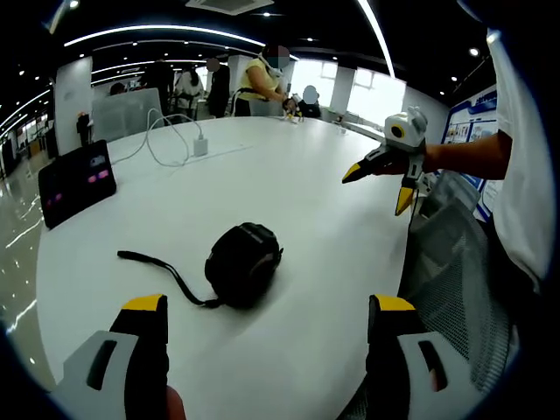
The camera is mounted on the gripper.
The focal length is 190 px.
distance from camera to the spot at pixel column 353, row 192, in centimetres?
49.2 cm
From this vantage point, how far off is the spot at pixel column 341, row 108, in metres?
4.724 m
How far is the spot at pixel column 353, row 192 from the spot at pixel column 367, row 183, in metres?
0.132 m
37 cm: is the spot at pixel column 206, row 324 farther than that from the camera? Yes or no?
No
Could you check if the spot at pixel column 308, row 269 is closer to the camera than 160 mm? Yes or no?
No
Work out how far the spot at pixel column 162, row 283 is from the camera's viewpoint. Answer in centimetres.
19.8 cm
